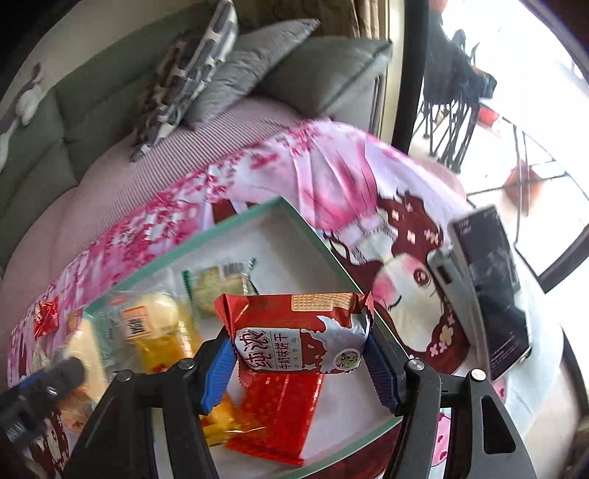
Estimate the real-world distance between the spot at (342, 367) and the spot at (437, 91).
a) 1.275 m
b) 2.734 m
Answer: a
Report the point-to-point distance between the spot at (191, 226) and the spot at (136, 149).
a) 0.316 m
b) 0.168 m
c) 0.089 m
d) 0.048 m
Answer: a
Report the point-to-point distance between the spot at (472, 160) and the spot at (365, 279).
a) 1.862 m
b) 1.222 m
c) 0.526 m
d) 0.802 m
Answer: b
Would you say the spot at (472, 160) is behind the spot at (365, 279), depth-wise, from the camera's view?
a) No
b) Yes
Answer: b
how far behind the spot at (342, 367), depth-wise, is the spot at (191, 226)?
a) 0.221 m
b) 0.155 m
c) 0.314 m
d) 0.109 m
Answer: b
Check which of the spot at (136, 149) and the spot at (437, 91) is farther from the camera.
a) the spot at (136, 149)
b) the spot at (437, 91)
Answer: b
Say the depth of the spot at (313, 99).
a) 0.056 m
b) 0.106 m
c) 0.201 m
d) 0.379 m
Answer: d
